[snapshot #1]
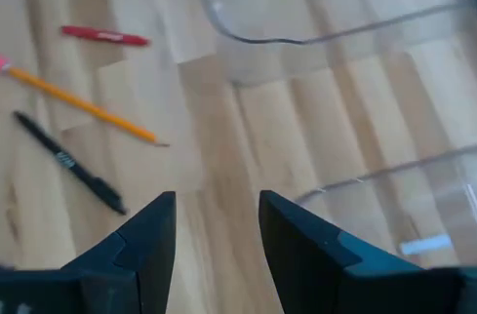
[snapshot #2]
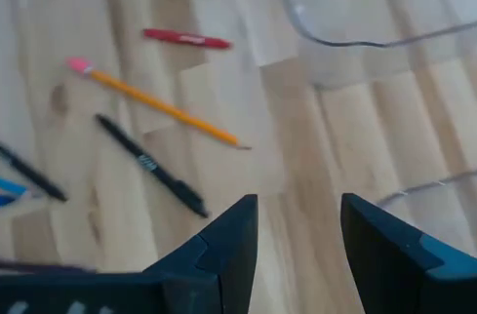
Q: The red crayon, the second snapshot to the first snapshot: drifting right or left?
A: left
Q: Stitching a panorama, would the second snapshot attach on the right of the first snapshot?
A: no
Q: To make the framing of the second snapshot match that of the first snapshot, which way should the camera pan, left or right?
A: right
